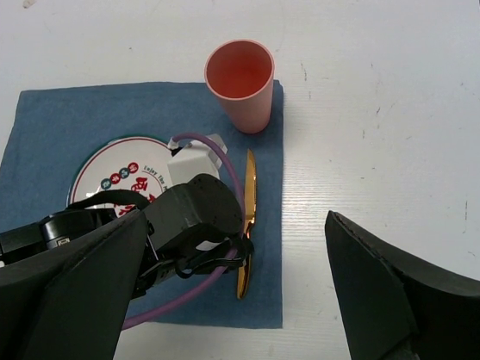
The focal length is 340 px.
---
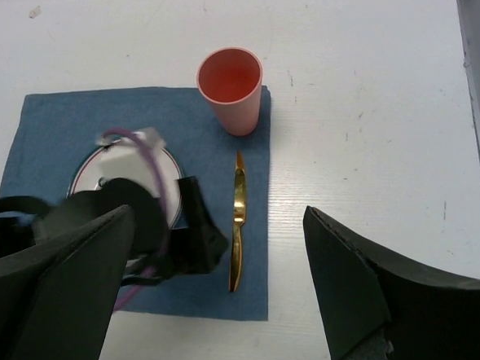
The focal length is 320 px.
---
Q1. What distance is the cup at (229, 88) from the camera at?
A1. 48.9 centimetres

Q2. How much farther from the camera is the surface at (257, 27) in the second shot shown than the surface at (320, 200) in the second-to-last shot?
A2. 10.6 centimetres

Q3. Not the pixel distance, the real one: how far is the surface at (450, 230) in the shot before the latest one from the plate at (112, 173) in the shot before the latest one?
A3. 50.0 centimetres

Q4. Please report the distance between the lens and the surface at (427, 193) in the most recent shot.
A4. 46.5 centimetres

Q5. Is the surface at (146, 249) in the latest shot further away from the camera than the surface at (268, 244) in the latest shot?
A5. No

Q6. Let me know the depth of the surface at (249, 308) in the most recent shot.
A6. 44.9 centimetres

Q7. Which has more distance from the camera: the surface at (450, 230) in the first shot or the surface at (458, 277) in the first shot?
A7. The surface at (450, 230) in the first shot

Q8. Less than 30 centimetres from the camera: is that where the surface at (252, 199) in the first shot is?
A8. No

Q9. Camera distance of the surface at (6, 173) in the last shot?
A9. 56.3 centimetres

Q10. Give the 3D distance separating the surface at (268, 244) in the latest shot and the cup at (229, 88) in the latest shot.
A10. 24.1 centimetres

